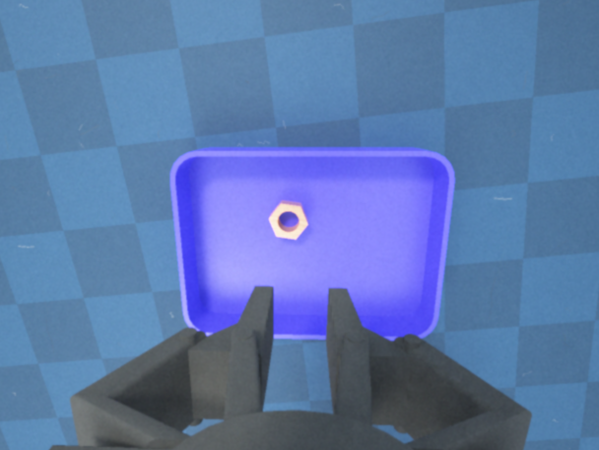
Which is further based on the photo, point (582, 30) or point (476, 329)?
point (476, 329)

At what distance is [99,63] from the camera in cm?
19.2

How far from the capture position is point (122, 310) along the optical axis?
23.4 centimetres

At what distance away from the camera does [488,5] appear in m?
0.180

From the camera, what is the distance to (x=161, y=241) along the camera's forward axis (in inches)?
8.65

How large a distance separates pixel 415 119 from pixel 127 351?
0.236 m

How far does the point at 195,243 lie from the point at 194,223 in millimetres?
12

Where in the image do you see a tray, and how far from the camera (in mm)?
(343, 244), 214 mm

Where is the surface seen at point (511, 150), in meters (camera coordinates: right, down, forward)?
(0.118, -0.041, 0.200)

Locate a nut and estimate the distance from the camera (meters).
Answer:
[289, 230], 0.206 meters

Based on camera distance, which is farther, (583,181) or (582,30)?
(583,181)

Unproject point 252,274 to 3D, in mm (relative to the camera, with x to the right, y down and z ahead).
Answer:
(-29, 31, 221)

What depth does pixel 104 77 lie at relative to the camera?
194 mm

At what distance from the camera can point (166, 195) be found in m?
0.212

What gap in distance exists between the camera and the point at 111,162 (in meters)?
0.207

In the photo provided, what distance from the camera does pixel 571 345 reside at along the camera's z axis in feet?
0.764

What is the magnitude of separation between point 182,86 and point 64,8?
0.071 metres

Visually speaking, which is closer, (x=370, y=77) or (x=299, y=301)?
(x=370, y=77)

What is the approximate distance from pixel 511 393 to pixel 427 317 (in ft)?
0.321
